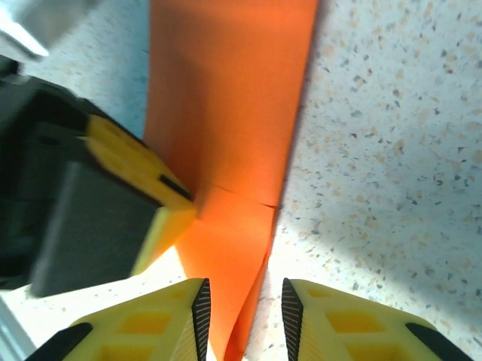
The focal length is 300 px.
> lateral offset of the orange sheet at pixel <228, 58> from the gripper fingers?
8 millimetres left
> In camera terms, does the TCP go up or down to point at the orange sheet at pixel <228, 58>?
up
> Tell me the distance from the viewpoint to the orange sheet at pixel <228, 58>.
138 millimetres
